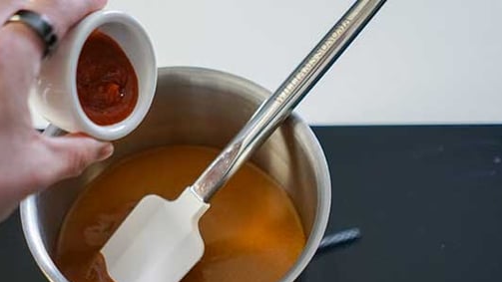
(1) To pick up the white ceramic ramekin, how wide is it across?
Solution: Roughly 6.5cm
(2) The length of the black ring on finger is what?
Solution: Roughly 2.4cm
